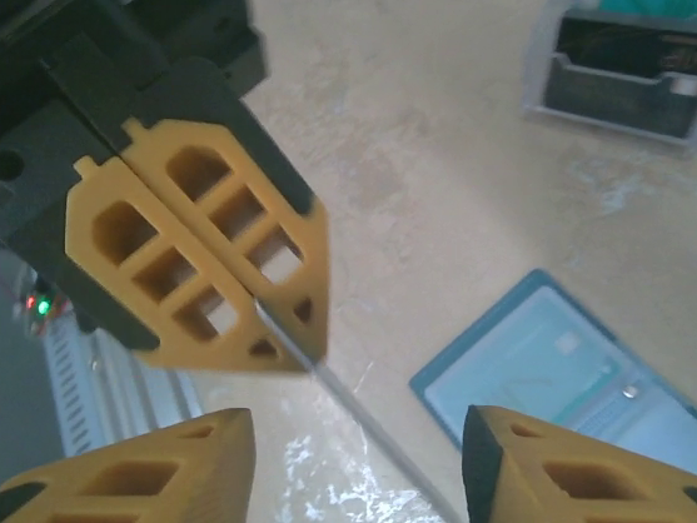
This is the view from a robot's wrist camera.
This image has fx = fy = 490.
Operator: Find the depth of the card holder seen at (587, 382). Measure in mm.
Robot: 253 mm
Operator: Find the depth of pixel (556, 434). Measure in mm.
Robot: 78 mm
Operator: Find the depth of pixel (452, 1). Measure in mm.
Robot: 389 mm
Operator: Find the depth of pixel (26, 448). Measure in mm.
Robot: 424 mm
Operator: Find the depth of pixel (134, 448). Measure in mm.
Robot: 75 mm
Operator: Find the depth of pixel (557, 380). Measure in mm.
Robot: 259 mm
